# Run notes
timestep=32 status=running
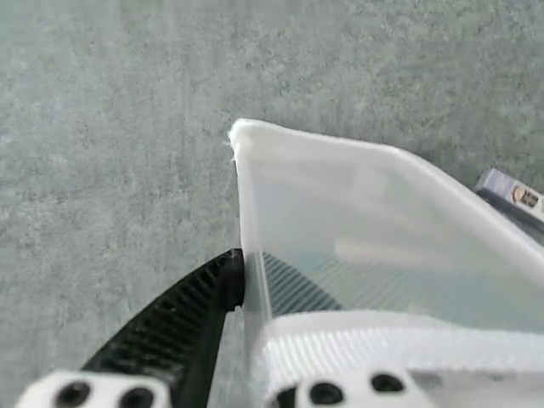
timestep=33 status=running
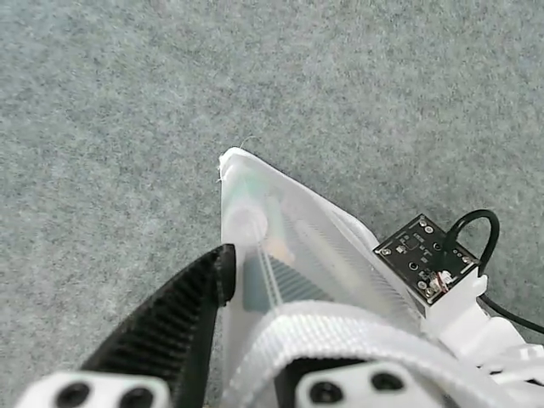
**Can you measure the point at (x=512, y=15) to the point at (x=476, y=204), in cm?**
16.1 centimetres.

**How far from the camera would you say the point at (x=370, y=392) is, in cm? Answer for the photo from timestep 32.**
6.9 centimetres.

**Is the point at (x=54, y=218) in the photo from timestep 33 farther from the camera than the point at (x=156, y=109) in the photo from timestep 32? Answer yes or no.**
No.

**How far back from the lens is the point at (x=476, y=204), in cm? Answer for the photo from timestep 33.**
30.6 centimetres.

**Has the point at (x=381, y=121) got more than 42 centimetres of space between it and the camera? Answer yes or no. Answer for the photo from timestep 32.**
No.

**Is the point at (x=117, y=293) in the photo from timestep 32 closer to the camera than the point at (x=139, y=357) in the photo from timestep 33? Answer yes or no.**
No.

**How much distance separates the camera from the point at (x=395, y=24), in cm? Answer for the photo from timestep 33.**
30.1 centimetres.

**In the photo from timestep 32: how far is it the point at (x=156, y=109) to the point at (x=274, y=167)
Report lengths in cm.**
12.0 centimetres.

